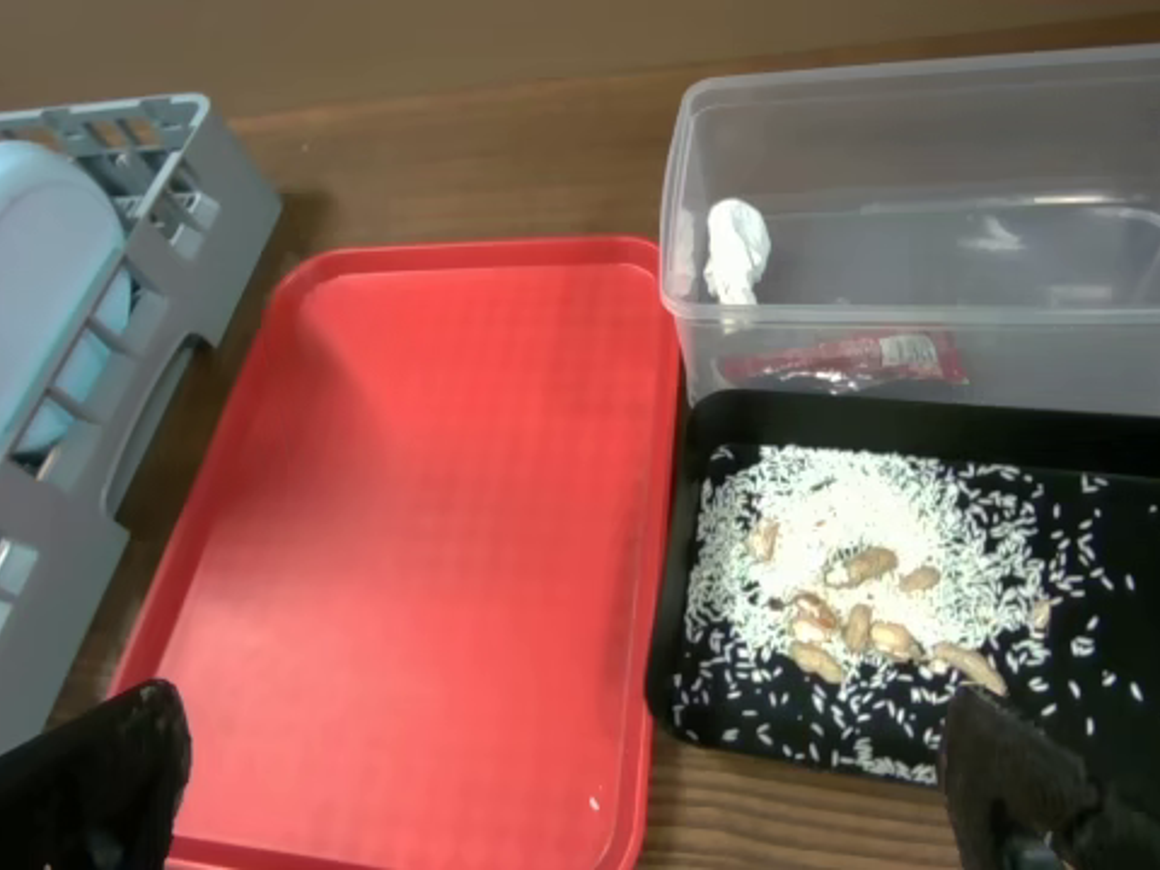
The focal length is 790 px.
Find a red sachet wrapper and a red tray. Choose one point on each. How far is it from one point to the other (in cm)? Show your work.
Red sachet wrapper: pixel (878, 358), depth ≈ 37.9 cm
Red tray: pixel (395, 619), depth ≈ 43.3 cm
Difference across the image ≈ 28.2 cm
Depth difference = 43.3 − 37.9 = 5.4 cm
Total distance = √(difference across the image² + depth difference²) = √(28.2² + 5.4²) = 28.7 cm
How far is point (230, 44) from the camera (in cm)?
68.2
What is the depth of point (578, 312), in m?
0.52
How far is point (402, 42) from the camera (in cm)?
66.3
